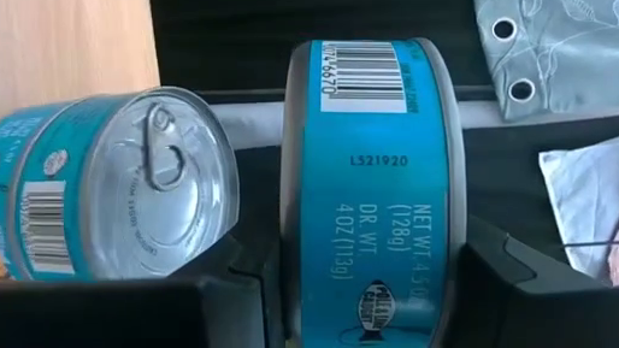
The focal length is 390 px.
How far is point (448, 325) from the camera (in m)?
0.074
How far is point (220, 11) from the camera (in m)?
1.144
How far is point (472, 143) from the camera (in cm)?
95.0
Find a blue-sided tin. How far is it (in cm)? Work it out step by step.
Position in the image: (375, 205)
Endpoints: (281, 193), (464, 193)
Apparent span = 464 - 281 = 183 px
True span ~ 3.6 cm
Depth = focal length * true span / apparent span = 390 * 3.6 / 183 = 7.7 cm
